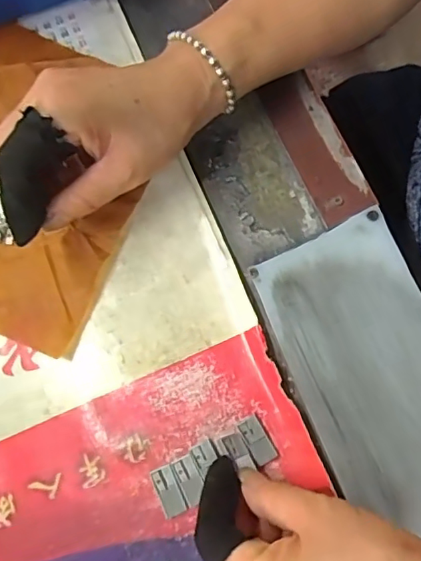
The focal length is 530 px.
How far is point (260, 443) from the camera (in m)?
0.313
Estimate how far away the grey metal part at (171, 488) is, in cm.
30.9
